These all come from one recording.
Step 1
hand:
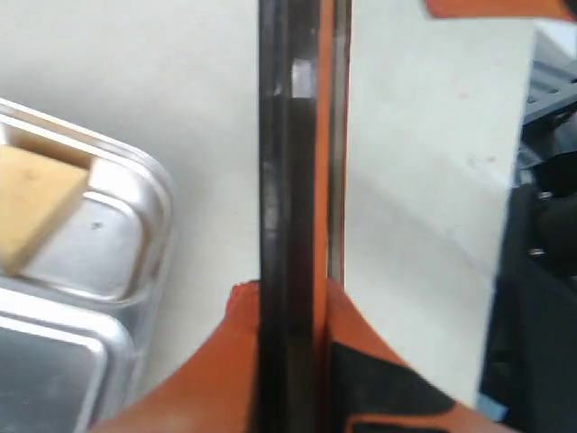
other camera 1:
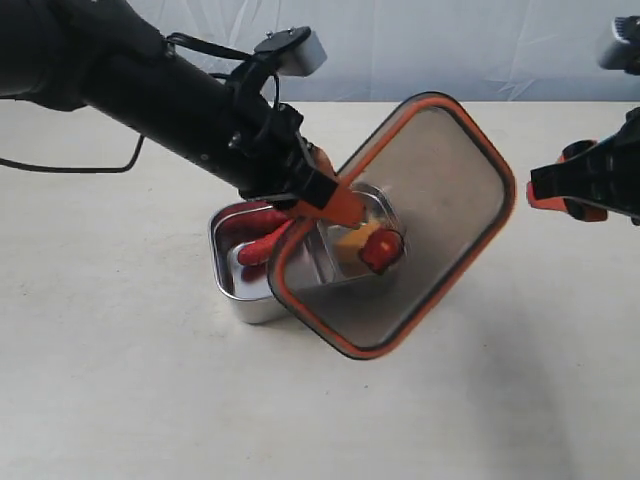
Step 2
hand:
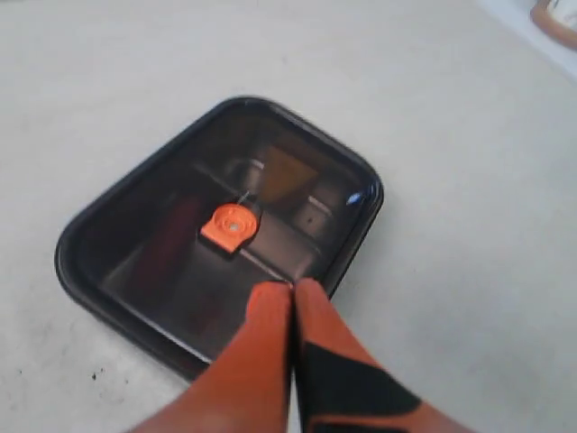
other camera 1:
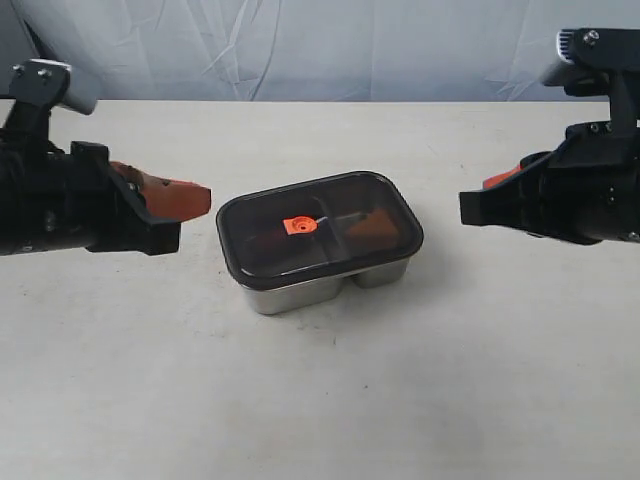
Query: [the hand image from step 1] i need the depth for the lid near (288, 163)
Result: 78mm
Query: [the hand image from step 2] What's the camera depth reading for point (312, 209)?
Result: 375mm
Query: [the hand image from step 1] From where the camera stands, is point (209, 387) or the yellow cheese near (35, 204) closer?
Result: point (209, 387)
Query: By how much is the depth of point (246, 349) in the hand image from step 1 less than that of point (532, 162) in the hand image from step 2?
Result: 464mm
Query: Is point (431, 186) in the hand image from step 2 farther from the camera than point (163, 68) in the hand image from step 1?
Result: yep
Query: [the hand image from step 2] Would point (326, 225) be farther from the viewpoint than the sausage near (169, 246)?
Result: yep
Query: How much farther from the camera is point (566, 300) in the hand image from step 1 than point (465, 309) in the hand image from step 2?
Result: 63mm
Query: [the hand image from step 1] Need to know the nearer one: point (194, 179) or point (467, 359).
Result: point (194, 179)
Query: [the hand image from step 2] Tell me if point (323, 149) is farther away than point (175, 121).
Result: nope
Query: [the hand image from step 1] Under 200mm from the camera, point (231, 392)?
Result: yep
